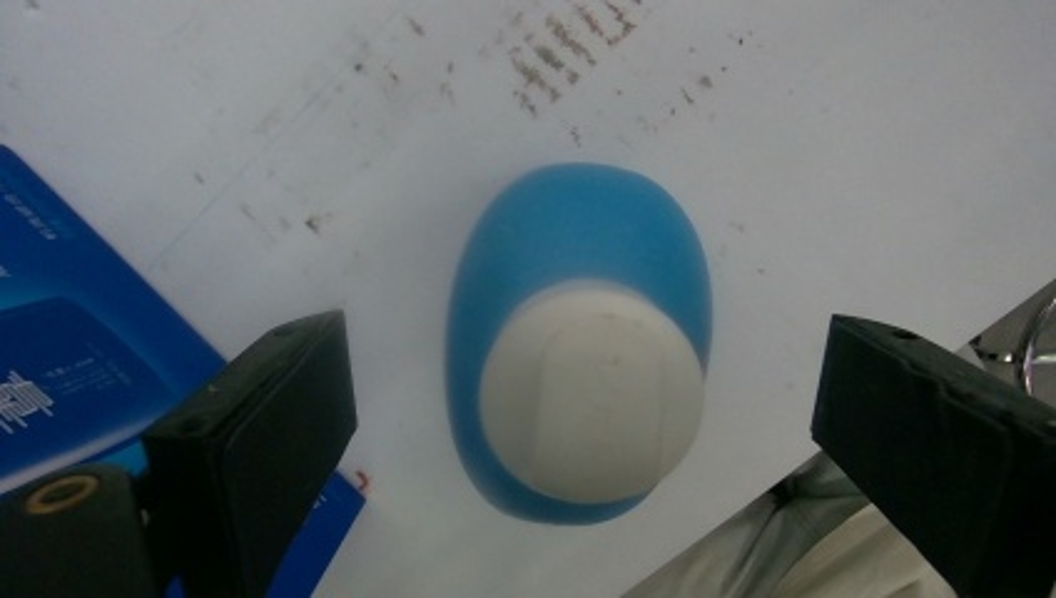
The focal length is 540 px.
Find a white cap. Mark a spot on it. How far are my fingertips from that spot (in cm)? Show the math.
Where the fingertips would meet: pixel (574, 335), depth ~ 11.4 cm
White cap: pixel (591, 387), depth ~ 7.0 cm
Forward = object depth - fingertip depth = 7.0 - 11.4 = -4.4 cm
Right of the fingertips ~ -0.1 cm
Down from the fingertips ~ 0.4 cm
Straight-line distance = sqrt(forward**2 + right**2 + down**2) = sqrt((-4.4)**2 + (-0.1)**2 + 0.4**2) = 4.4 cm
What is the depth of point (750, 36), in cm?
24.1
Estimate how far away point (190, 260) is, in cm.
26.4
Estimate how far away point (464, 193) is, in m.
0.256
